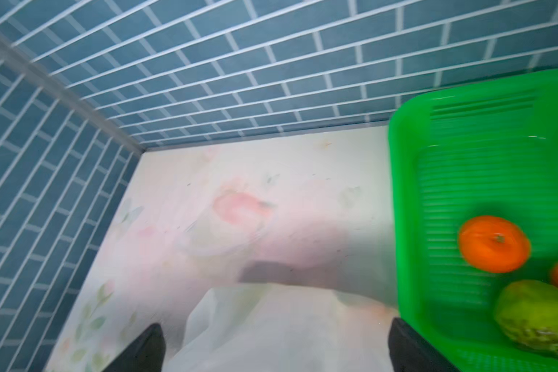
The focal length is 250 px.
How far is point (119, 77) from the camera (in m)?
0.616
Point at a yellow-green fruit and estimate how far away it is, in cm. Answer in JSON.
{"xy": [539, 316], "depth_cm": 26.3}
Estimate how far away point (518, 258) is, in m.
0.311
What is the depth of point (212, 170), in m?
0.693
